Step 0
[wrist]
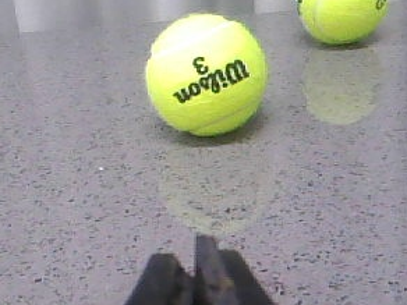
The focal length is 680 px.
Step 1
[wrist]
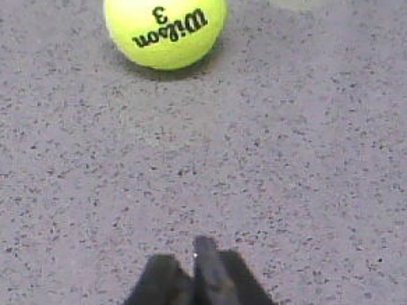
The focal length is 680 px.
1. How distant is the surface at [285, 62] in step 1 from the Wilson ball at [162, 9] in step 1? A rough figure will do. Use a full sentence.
The segment joining the Wilson ball at [162, 9] in step 1 and the surface at [285, 62] in step 1 has a length of 9 centimetres.
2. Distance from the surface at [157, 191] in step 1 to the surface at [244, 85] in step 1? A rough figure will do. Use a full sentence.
The direct distance between the surface at [244, 85] in step 1 and the surface at [157, 191] in step 1 works out to 9 centimetres.
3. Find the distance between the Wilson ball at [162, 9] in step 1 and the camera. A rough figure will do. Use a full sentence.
The Wilson ball at [162, 9] in step 1 sits 36 centimetres from the camera.
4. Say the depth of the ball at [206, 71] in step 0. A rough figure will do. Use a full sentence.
The ball at [206, 71] in step 0 is at a depth of 36 centimetres.
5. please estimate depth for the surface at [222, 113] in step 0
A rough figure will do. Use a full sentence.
Seen from the camera, the surface at [222, 113] in step 0 lies at a depth of 37 centimetres.
